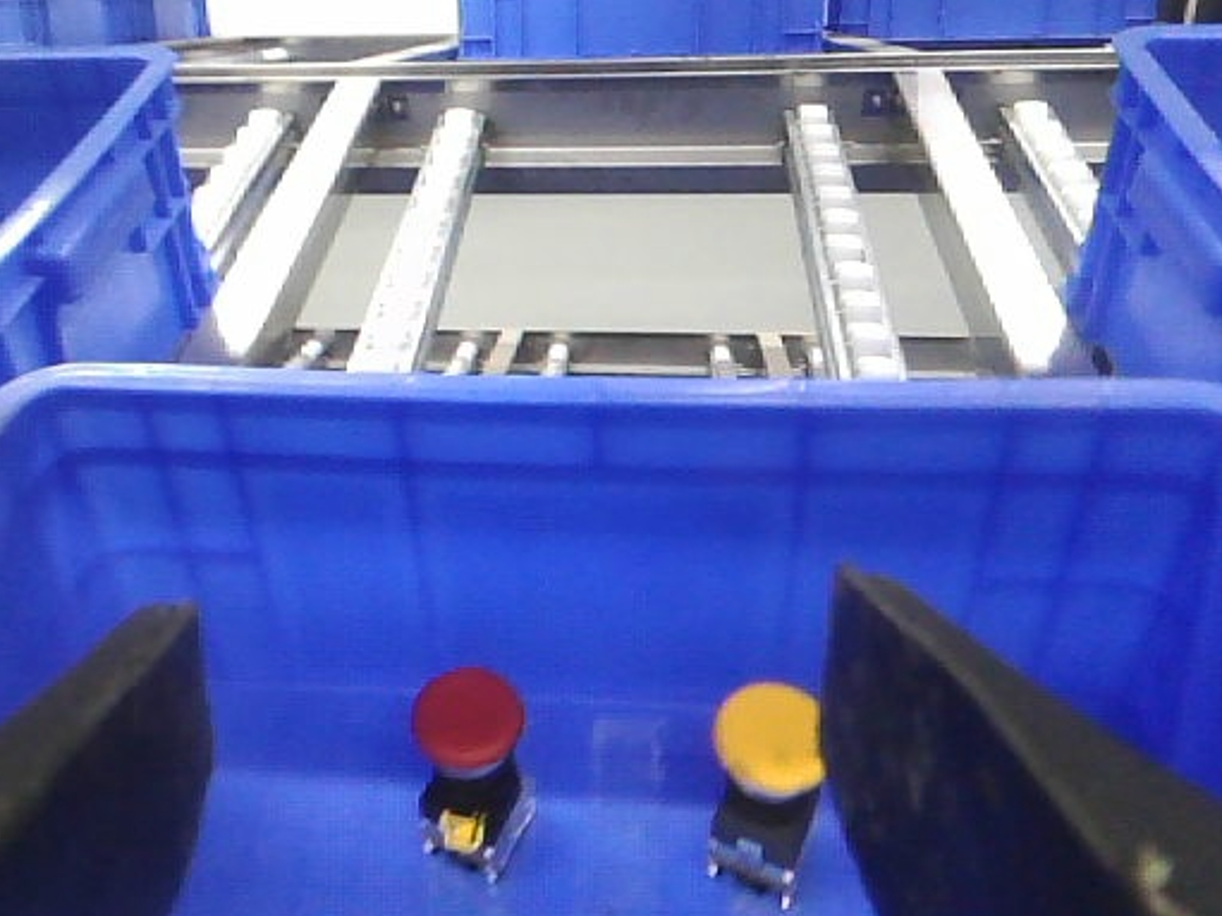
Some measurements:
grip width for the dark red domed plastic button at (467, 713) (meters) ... 0.037
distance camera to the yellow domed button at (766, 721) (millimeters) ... 386
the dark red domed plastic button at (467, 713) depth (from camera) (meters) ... 0.401
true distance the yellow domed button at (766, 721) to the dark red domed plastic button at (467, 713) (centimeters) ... 9.9
